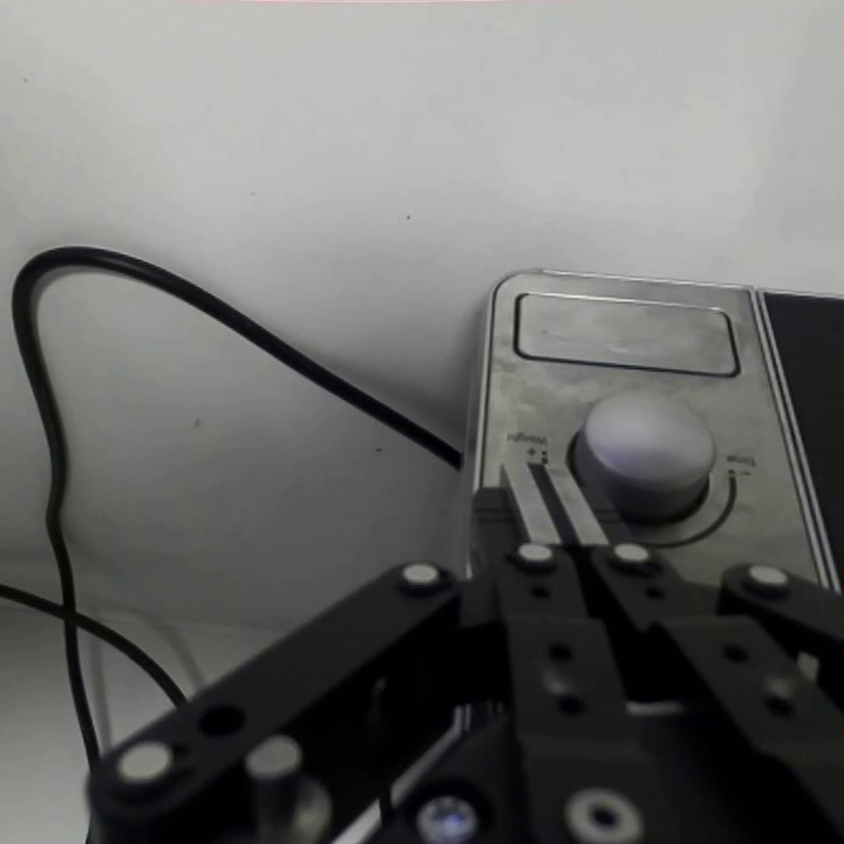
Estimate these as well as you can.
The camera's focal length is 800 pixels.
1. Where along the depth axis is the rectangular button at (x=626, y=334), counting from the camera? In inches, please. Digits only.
8.9
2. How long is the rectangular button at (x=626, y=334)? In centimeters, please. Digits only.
6.1
